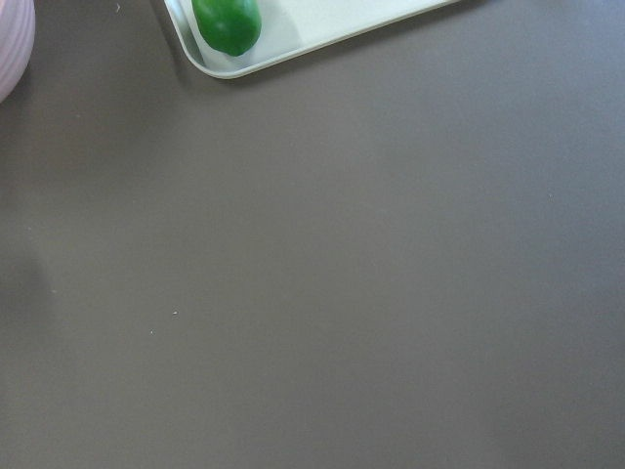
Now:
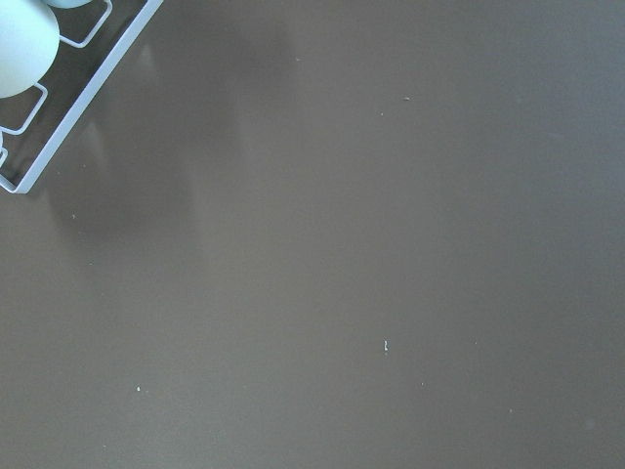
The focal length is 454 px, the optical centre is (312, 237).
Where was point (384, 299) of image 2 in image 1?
out of view
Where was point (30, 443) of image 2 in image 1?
out of view
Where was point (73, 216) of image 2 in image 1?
out of view
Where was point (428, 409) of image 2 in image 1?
out of view
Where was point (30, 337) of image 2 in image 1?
out of view
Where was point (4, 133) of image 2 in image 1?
out of view
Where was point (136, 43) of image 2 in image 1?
out of view
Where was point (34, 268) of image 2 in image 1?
out of view
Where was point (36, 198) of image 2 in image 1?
out of view
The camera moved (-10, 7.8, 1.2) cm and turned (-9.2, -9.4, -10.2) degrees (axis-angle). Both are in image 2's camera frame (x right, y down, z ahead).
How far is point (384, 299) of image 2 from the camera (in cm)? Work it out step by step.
Match in image 1: out of view, so can't triangulate
Depth by eye ~ 35.6 cm
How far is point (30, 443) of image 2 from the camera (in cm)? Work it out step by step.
Match in image 1: out of view, so can't triangulate
Depth by eye ~ 38.5 cm
